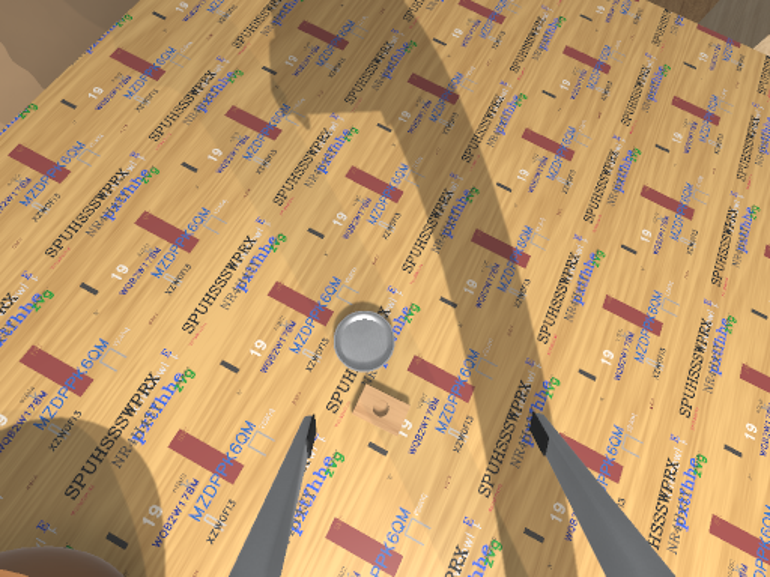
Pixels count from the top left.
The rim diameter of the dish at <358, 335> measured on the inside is 0.073 m.
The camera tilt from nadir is 17 deg.
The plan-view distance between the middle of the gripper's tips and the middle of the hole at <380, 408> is 0.005 m.
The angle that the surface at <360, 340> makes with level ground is 0 deg.
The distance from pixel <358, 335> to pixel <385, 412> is 0.099 m.
